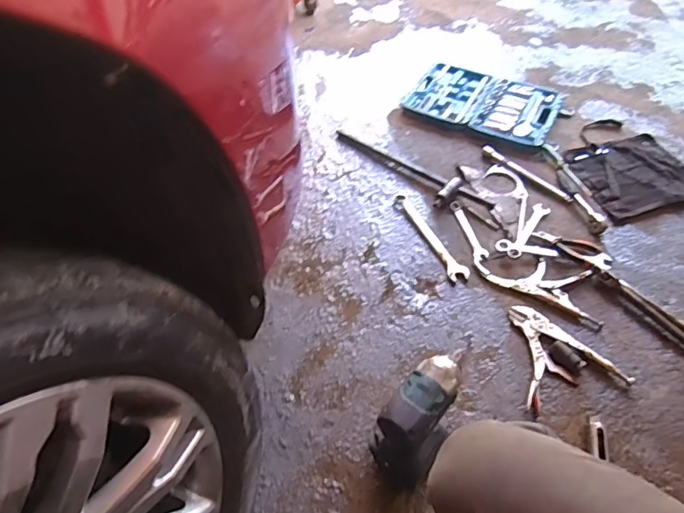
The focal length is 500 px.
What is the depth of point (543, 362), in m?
0.889
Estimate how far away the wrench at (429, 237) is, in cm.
107.8
